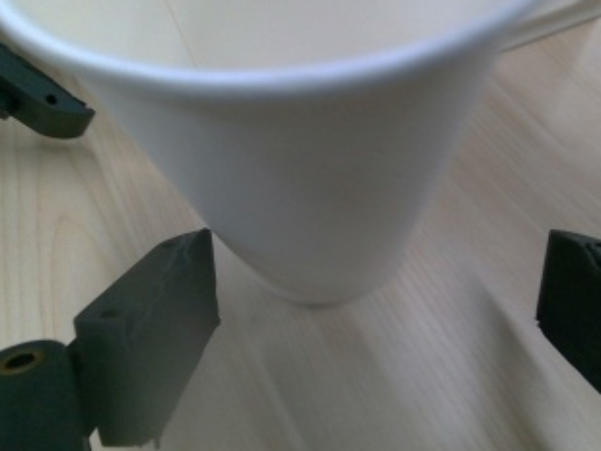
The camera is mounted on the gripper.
camera range to the point at (498, 253) - 12.4cm
the point at (183, 265)/the point at (456, 286) closer to camera - the point at (183, 265)
the point at (572, 20) vs the point at (592, 195) farther - the point at (572, 20)
the point at (592, 195) to the point at (498, 253) dist - 4.0cm
3D distance between the point at (183, 265) and the point at (329, 341) - 5.2cm
the point at (329, 341) observed depth - 11.7cm
